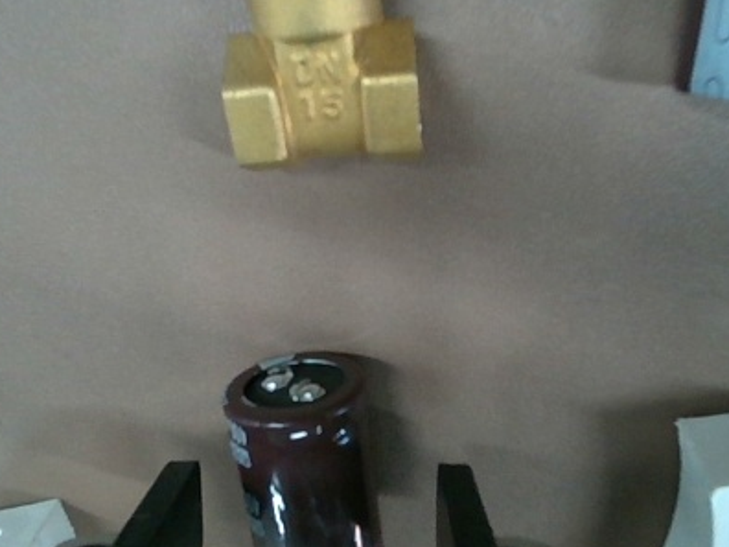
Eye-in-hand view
Query: Give me the range from the camera to the spot at pixel (166,94). I need it in mm.
Result: 146
Query: Is it the spot at pixel (91,350) or the spot at pixel (637,155) that's closer to the camera?
Result: spot at pixel (637,155)
Query: Could you tell me how far apart the spot at pixel (446,326) and the spot at pixel (416,249) really are in mm?
Result: 19
Query: Tell me the distance from the viewpoint to the spot at pixel (416,249). I need it in mm.
Result: 153
Query: So how far away from us is the spot at pixel (28,221) in this picture in mm?
Result: 157
Query: What's the distance between the spot at pixel (91,350) and the spot at pixel (28,221) in mm?
Result: 33
Query: What's the camera depth reading for the spot at pixel (494,376) in mm?
Result: 161
